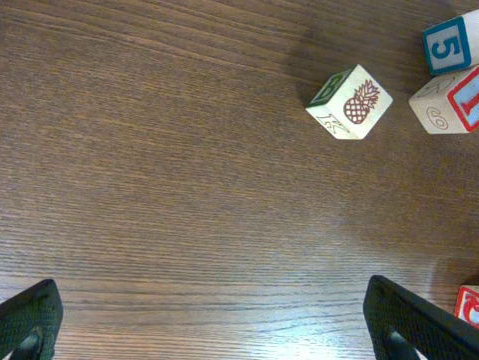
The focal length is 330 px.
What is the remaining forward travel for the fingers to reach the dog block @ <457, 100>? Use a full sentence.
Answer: The fingertips would come level with the dog block @ <457, 100> after a forward move of 12.3 cm.
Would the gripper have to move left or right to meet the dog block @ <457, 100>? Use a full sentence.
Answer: In the photo, the dog block @ <457, 100> is found to the right of the gripper.
